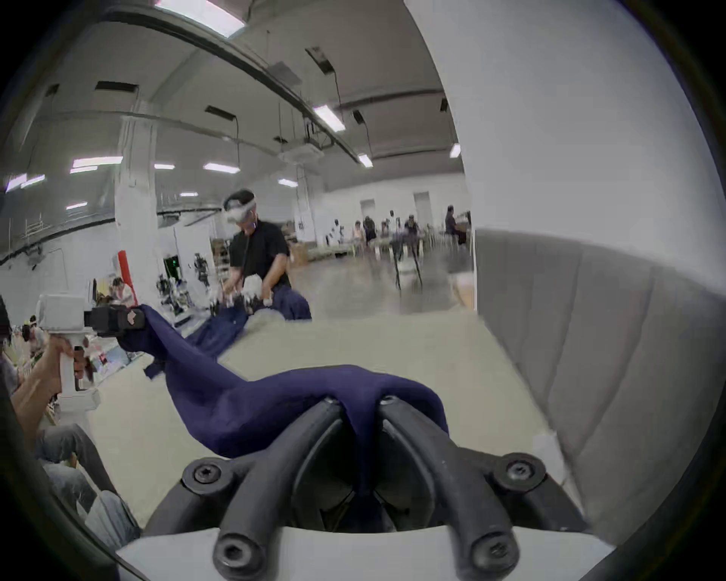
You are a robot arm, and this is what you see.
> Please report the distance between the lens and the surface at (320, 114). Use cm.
The surface at (320, 114) sits about 330.4cm away.
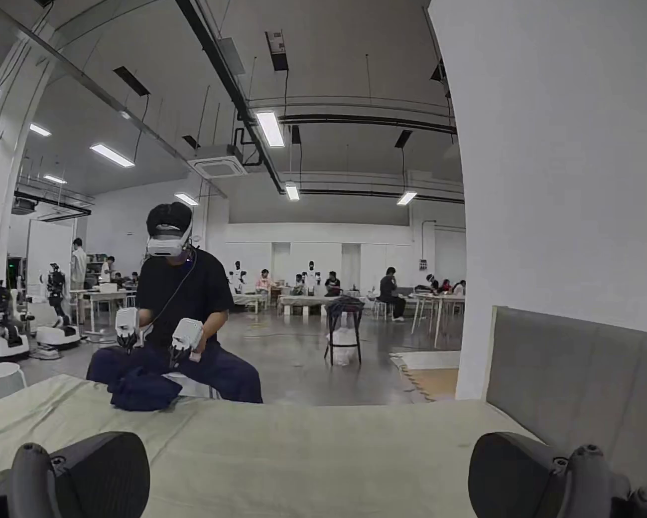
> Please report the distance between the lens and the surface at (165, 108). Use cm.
The surface at (165, 108) sits about 594.8cm away.
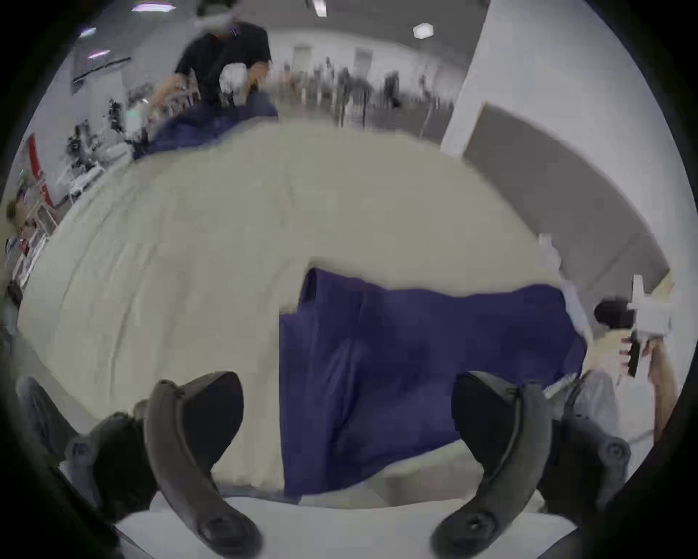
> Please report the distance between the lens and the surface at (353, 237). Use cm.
The surface at (353, 237) sits about 39.3cm away.
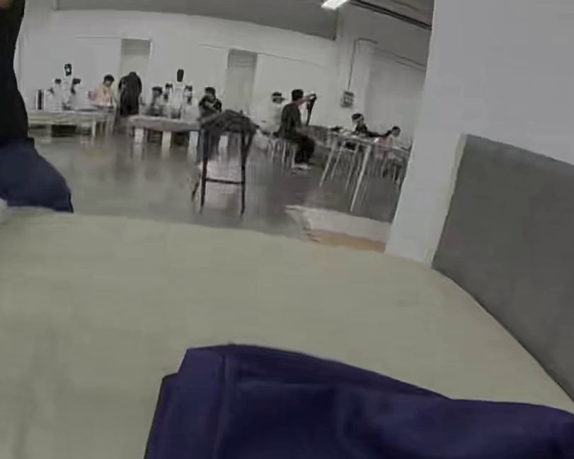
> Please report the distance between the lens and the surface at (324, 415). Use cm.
The surface at (324, 415) sits about 36.0cm away.
